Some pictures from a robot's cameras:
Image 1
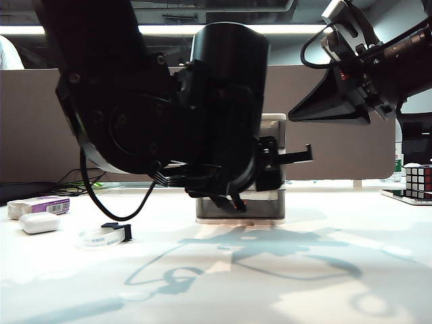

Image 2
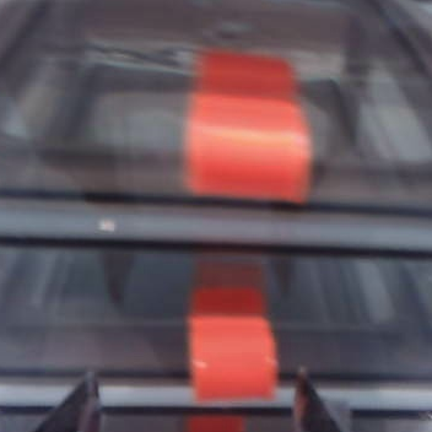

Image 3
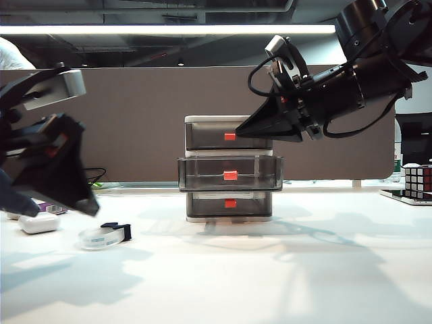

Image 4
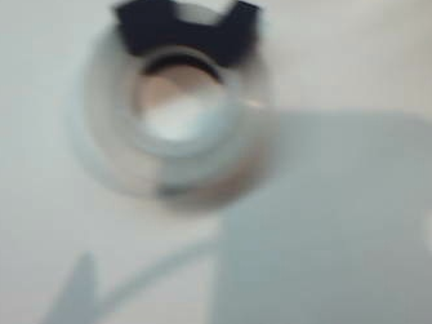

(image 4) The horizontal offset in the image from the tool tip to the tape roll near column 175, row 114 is 0.02m to the left.
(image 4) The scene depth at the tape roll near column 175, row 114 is 0.17m.
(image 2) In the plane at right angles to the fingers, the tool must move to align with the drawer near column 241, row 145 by 0.01m to the right and 0.04m up.
